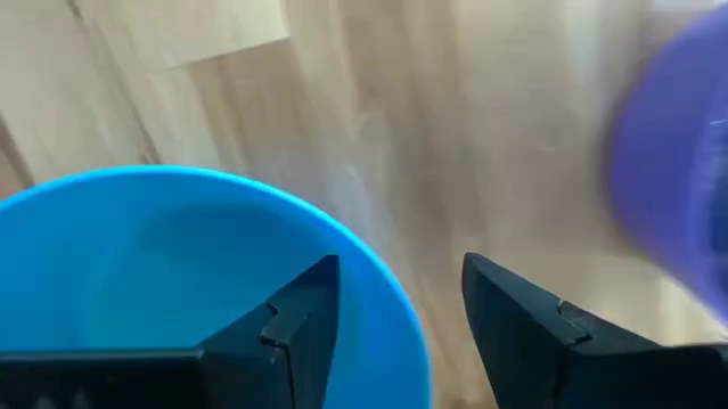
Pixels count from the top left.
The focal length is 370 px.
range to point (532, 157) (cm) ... 12.7
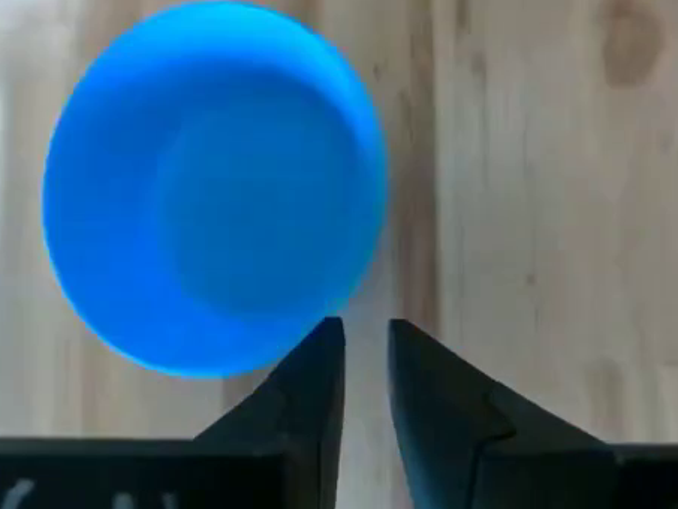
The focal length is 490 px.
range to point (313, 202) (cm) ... 17.1
